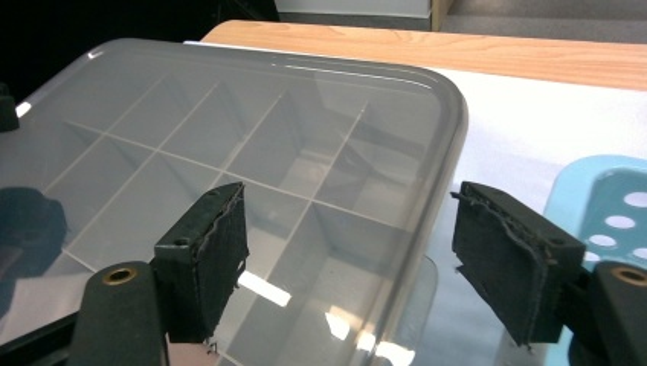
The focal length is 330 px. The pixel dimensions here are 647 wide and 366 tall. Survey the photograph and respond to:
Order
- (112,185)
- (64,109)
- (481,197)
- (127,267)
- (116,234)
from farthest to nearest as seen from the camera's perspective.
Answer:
1. (64,109)
2. (112,185)
3. (116,234)
4. (481,197)
5. (127,267)

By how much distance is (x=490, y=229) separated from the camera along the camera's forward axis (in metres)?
0.082

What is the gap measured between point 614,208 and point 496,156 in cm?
10.2

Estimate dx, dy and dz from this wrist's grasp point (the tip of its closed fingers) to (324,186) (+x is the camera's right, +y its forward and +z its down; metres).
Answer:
(-0.008, 0.066, -0.007)

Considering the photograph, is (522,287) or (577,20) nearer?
(522,287)

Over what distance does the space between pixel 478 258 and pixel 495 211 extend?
0.014 m

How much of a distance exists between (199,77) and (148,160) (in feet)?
0.261

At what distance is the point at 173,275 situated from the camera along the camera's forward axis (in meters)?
0.066

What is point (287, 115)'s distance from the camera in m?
0.215

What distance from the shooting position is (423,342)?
170mm

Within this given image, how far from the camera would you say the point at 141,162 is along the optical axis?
0.226 meters

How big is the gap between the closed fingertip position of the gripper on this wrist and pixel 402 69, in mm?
102

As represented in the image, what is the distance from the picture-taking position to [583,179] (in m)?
0.115

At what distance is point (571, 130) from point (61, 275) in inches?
12.83

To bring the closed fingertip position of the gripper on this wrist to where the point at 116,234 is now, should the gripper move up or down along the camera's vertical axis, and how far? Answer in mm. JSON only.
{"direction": "down", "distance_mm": 21}

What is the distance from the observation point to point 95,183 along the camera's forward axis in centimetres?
22.3

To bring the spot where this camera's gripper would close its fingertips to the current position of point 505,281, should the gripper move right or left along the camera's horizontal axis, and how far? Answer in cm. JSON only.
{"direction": "right", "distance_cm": 3.3}

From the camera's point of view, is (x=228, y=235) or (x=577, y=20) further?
(x=577, y=20)

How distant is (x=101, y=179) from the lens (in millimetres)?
224

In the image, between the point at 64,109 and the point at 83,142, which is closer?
the point at 83,142

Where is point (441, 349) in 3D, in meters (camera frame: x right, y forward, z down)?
(0.061, 0.167, 0.084)

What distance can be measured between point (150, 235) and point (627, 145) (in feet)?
0.973

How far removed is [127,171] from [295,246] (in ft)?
0.458

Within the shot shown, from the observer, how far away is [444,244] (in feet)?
0.645

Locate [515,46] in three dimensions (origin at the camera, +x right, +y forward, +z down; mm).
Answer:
(181, 308, -129)

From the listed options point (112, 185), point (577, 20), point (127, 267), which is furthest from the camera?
point (577, 20)

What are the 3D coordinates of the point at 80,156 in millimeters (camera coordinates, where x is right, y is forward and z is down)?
(-178, 242, -20)
